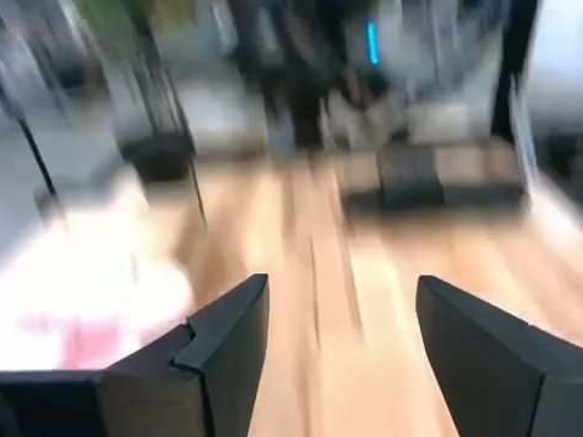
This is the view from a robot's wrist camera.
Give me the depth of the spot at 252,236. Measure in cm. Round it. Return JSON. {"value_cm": 51}
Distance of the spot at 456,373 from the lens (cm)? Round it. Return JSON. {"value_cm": 8}
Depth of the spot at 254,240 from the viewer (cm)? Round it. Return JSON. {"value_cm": 50}
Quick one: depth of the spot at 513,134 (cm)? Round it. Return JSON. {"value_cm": 70}
